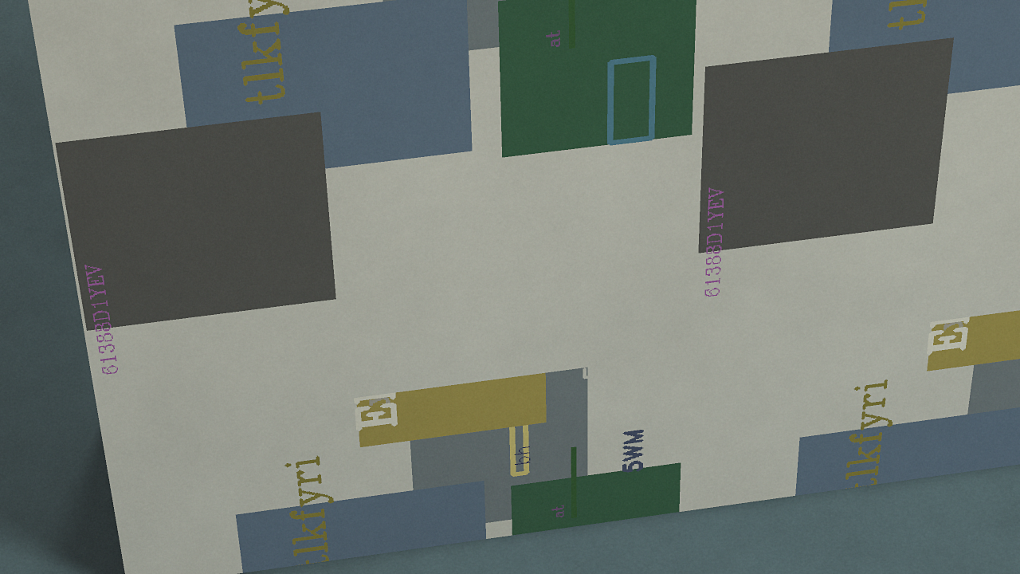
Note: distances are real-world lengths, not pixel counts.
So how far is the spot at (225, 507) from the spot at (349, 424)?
33 mm.
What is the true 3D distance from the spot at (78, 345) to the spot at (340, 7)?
177 mm.
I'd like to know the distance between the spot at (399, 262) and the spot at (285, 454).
54 mm.
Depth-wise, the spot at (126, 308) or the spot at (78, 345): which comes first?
The spot at (126, 308).
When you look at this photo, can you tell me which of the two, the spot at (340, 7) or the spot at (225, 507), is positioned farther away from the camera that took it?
The spot at (225, 507).
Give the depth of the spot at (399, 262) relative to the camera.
488 mm.
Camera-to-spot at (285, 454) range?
514 mm.
